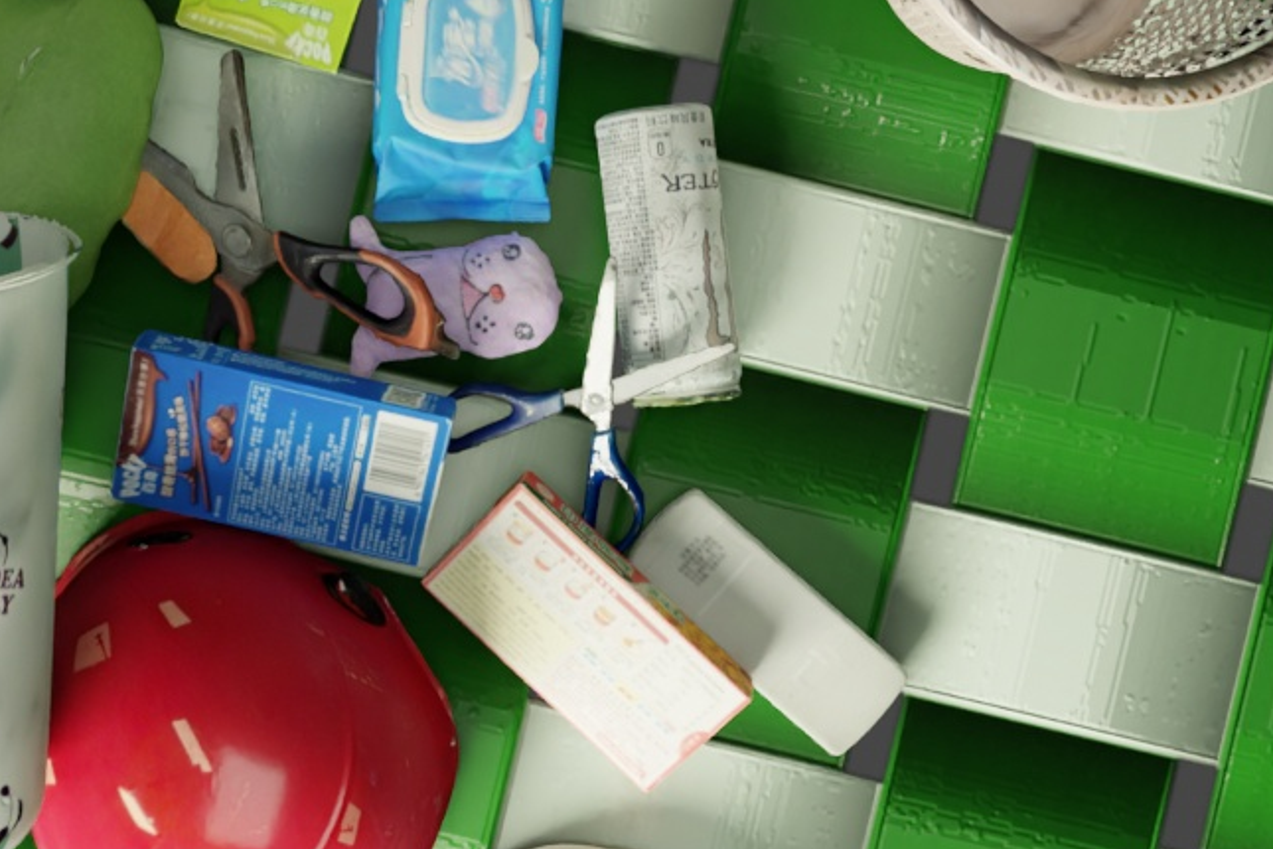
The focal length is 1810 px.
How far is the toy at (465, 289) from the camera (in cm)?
90.7
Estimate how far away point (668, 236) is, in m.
0.871
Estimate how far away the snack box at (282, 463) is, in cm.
88.1
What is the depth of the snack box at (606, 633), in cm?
90.3
